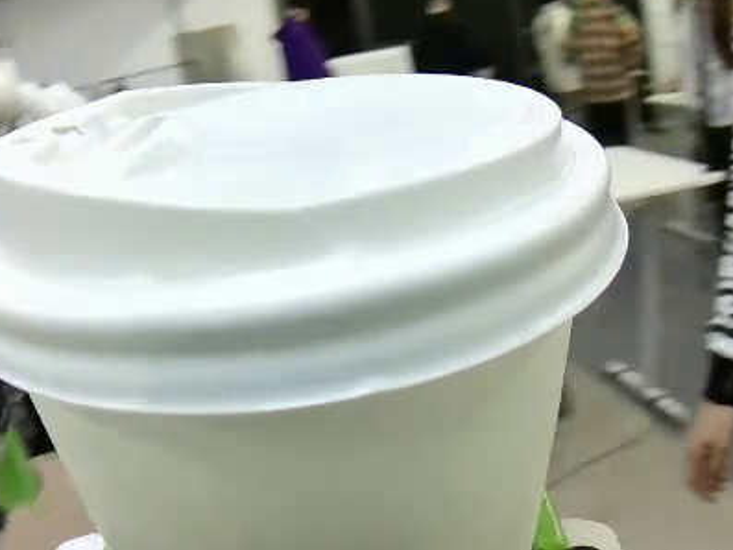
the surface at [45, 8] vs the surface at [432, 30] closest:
surface at [432, 30]
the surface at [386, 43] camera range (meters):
6.25
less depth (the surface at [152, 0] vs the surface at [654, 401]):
surface at [654, 401]
